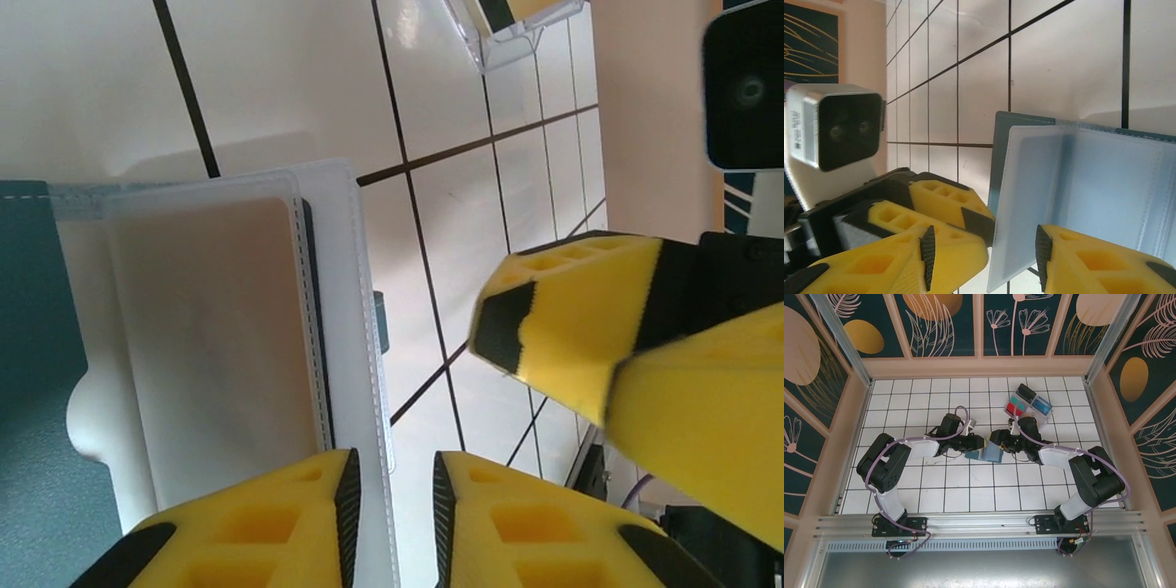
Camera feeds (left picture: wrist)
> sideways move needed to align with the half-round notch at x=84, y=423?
Just about 3 inches to the left.
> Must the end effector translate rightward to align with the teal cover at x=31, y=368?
no
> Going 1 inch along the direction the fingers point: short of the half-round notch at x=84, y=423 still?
no
